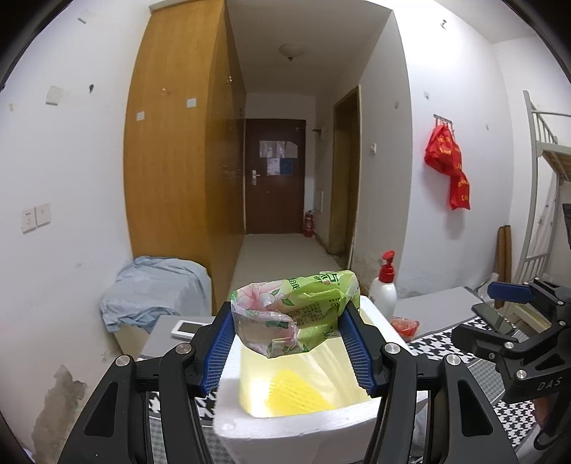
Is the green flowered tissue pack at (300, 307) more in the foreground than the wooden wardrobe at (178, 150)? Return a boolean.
True
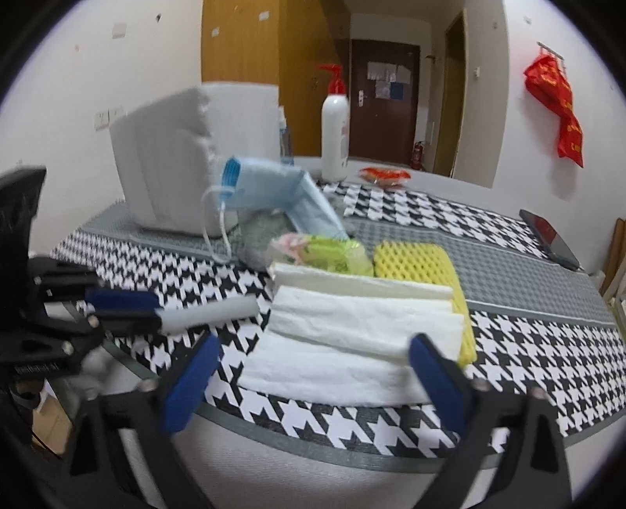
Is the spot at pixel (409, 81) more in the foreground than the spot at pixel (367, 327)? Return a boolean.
False
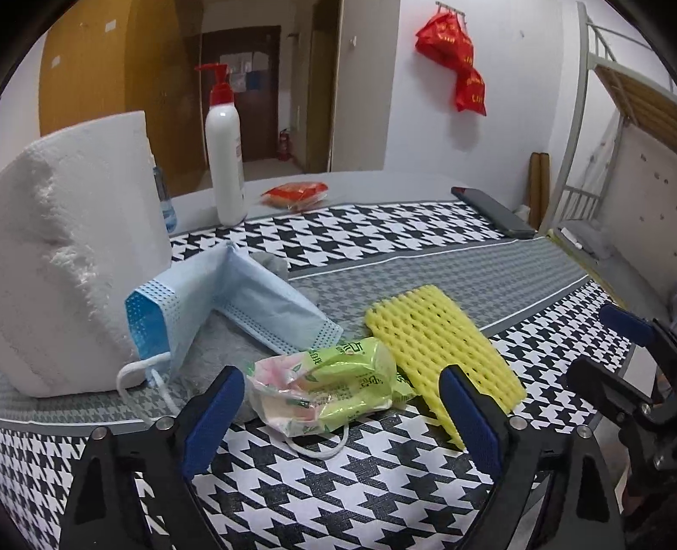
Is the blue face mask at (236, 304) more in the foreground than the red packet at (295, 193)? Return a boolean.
True
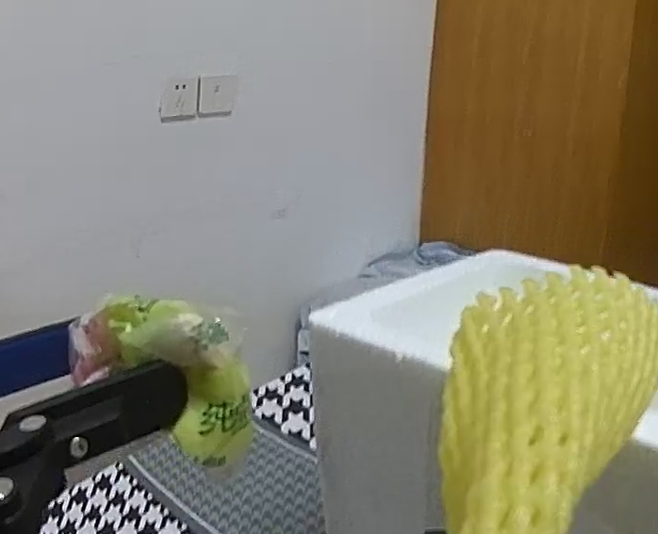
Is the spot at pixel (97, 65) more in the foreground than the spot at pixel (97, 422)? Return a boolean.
False
